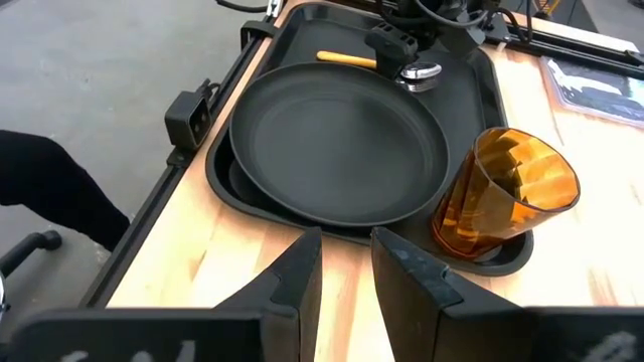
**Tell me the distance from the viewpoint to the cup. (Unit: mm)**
about 300 mm

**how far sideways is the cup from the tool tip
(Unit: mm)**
right by 172 mm

